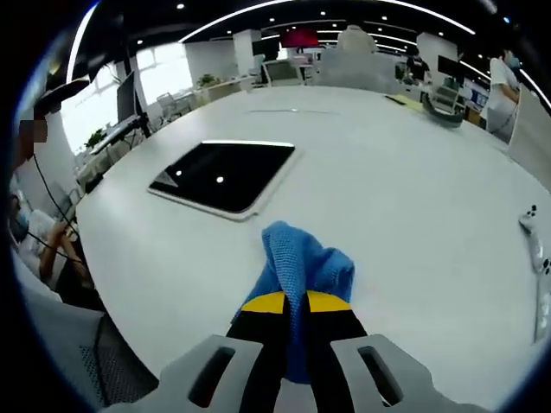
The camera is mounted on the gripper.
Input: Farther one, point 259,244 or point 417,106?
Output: point 417,106
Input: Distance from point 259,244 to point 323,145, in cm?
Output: 20.2 cm
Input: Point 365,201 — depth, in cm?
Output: 18.0 cm
